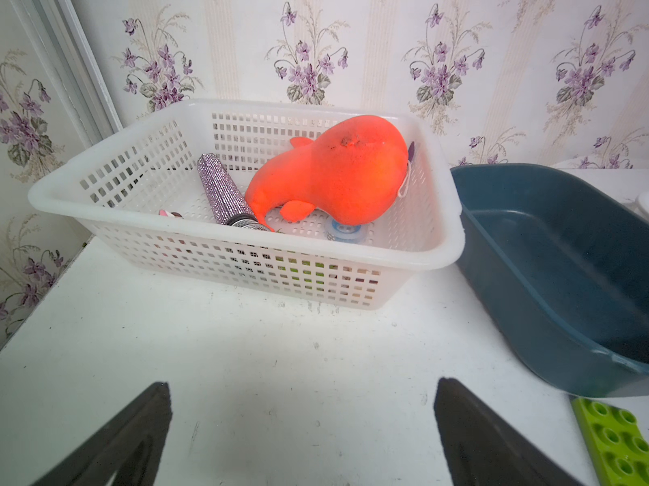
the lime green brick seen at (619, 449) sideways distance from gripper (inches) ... right by 8.0
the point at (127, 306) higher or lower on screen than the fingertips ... higher
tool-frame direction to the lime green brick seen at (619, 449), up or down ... down
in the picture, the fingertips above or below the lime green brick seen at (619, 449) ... above
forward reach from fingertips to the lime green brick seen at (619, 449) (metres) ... 0.038
